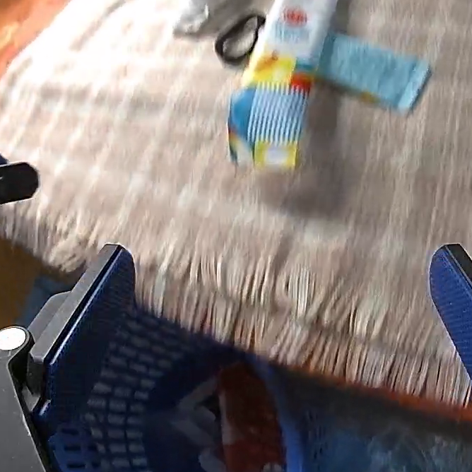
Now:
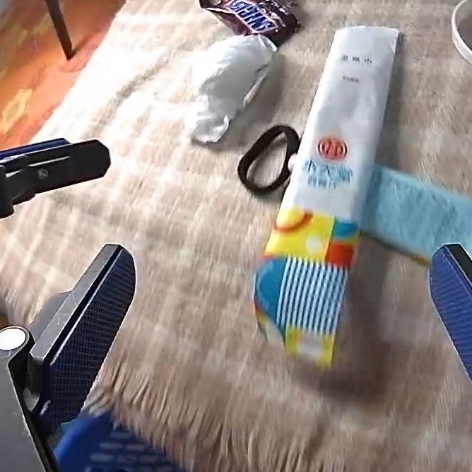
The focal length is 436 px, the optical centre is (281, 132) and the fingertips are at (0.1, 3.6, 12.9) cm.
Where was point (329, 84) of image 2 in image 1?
out of view
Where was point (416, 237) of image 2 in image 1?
[363, 80]
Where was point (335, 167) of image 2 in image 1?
[297, 28]
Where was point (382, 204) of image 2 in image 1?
[335, 57]
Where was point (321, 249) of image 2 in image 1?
[286, 78]
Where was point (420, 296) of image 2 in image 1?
[368, 125]
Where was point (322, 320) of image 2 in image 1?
[286, 130]
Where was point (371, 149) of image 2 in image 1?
[326, 21]
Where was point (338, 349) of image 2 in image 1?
[300, 163]
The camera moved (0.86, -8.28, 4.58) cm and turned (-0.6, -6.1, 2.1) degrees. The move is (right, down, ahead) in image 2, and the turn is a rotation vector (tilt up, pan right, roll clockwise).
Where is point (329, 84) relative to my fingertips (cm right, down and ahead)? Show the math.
In image 1: out of view, so can't triangulate
Depth ≈ 23.9 cm
Right of the camera = (x - centre x) × depth / focal length = (329 - 281) × 23.9 / 436 = 2.6 cm
Down from the camera = (y - centre y) × depth / focal length = (84 - 132) × 23.9 / 436 = -2.6 cm
Offset = (right, down, depth) - fingertips = (2.6, -2.6, 23.9) - (0.1, 3.6, 12.9) = (2.5, -6.2, 11.0) cm
Between the fingers? no
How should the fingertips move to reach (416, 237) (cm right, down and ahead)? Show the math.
In image 1: (363, 80)
Lens distortion: small
Without the rotation = (363, 80) rotated by (0.6, 6.1, -2.1) degrees = (410, 70)
Disparity in y = 70 - 237 = -167 px
Pixels from centre = 70 - 132 = -62 px
Depth = (focal length × move down - pixels from centre × move ahead) / disparity = (436 × (-8.28) - (-62) × 4.58) / (-167) = (-3610.08 - (-283.96)) / (-167) = -3326.12 / (-167) = 19.9 cm
Right of the camera ≈ 6.5 cm
Down from the camera ≈ 5.1 cm
Offset = (right, down, depth) - fingertips = (6.5, 5.1, 19.9) - (0.1, 3.6, 12.9) = (6.4, 1.5, 7.0) cm
Between the fingers? no
